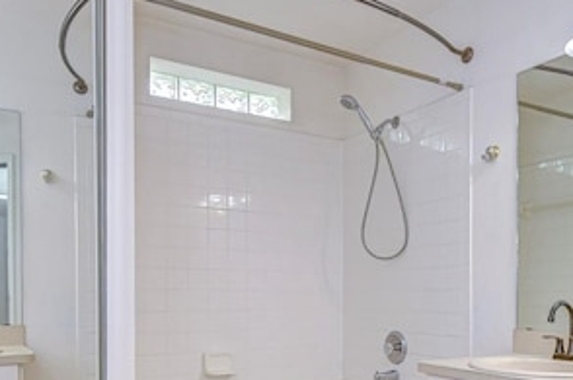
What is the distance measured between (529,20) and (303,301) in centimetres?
204

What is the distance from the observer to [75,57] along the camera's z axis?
71.7 inches

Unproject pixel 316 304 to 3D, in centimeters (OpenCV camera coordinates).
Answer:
(21, 77, 350)

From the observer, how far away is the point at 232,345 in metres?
3.20

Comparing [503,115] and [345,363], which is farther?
[345,363]

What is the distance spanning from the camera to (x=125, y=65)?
6.09 ft

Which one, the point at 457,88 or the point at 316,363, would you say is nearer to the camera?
the point at 457,88

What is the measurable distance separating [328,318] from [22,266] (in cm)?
229

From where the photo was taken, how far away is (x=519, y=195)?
244 centimetres

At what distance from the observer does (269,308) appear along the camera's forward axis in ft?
11.0

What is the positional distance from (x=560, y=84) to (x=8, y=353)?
7.58 ft

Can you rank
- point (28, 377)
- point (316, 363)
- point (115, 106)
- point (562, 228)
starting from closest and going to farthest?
point (28, 377), point (115, 106), point (562, 228), point (316, 363)

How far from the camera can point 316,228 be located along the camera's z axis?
360 centimetres

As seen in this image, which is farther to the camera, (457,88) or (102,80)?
(457,88)

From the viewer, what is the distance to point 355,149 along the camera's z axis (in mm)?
3654

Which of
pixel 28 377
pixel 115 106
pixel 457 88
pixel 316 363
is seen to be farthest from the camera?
pixel 316 363

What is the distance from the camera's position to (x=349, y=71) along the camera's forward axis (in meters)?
3.77

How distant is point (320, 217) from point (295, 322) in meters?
0.72

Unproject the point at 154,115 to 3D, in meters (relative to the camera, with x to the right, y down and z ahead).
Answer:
(-0.71, -0.38, 3.21)

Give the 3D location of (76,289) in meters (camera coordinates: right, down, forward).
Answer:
(-0.62, 0.31, 1.69)

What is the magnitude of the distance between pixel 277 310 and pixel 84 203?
1.87 metres

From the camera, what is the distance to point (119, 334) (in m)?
1.70

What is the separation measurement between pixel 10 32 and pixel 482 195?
6.65ft
